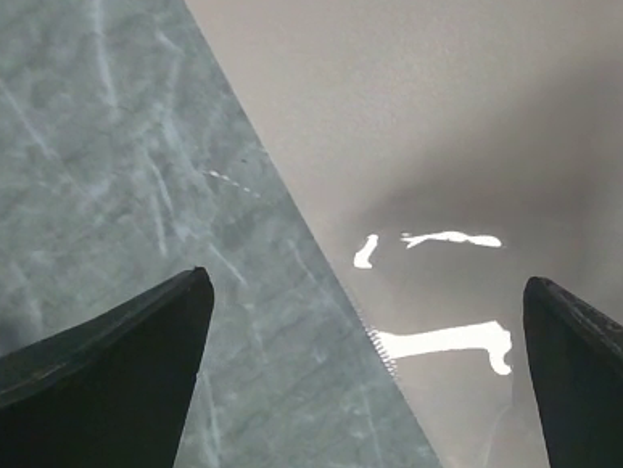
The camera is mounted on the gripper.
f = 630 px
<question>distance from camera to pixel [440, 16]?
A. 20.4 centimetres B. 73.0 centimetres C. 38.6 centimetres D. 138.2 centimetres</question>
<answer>A.</answer>
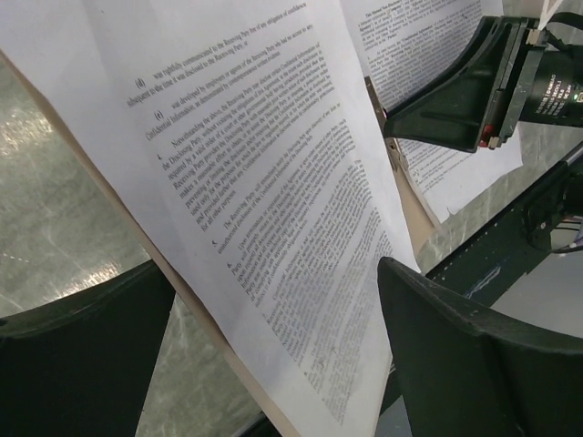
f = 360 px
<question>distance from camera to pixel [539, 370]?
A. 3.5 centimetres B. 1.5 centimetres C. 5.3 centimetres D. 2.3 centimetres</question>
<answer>C.</answer>
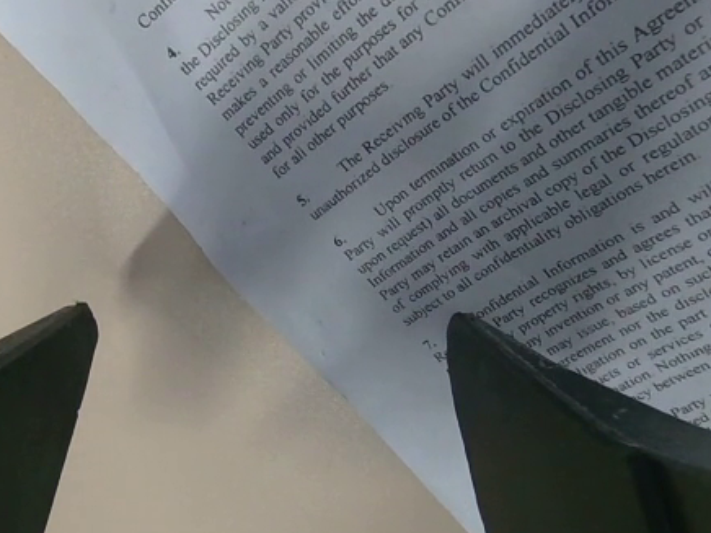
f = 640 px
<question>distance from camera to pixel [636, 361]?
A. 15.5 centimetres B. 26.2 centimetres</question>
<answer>A.</answer>
